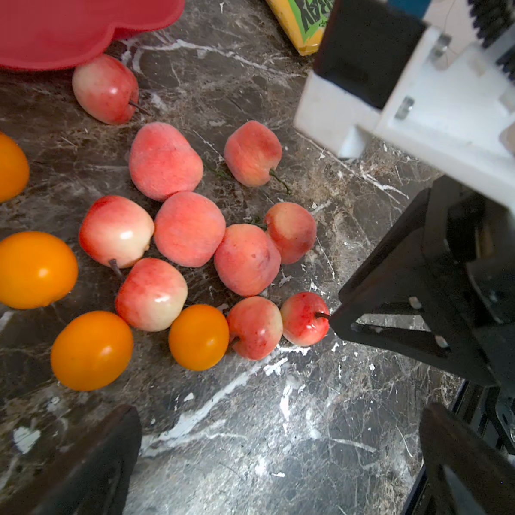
Find the offset of the peach @ <189, 234> from the fingertip point, expressed in the gripper frame. (Unit: m) No need to be exact.
0.05 m to the left / 0.03 m up / 0.08 m forward.

How do I get my jaws over to the red fruit bowl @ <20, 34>? Need all three directions. (Unit: m) No need to be exact.
0.16 m to the left / 0.12 m up / 0.15 m forward.

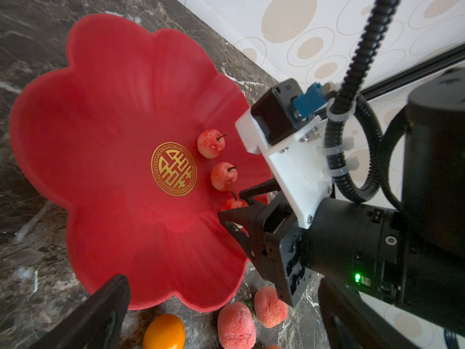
Find the offset of the red fruit bowl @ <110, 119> from the fingertip point, expressed in the gripper frame. (Unit: m) No need to be exact.
0.10 m to the left / 0.05 m up / 0.12 m forward.

